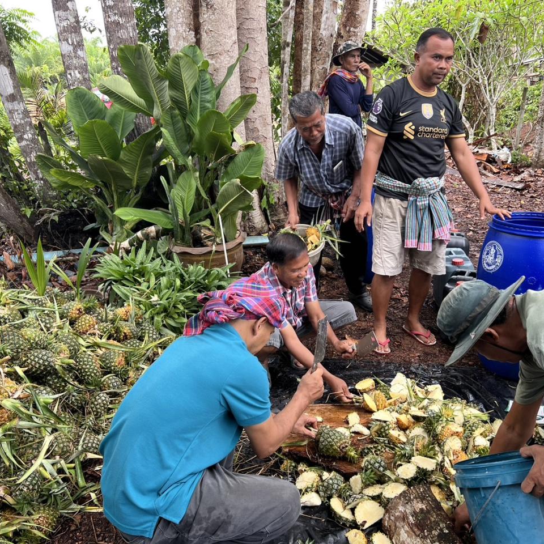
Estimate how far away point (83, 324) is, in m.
3.291
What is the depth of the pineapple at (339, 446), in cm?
256.8
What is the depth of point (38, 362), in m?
2.746
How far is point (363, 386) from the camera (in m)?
3.121
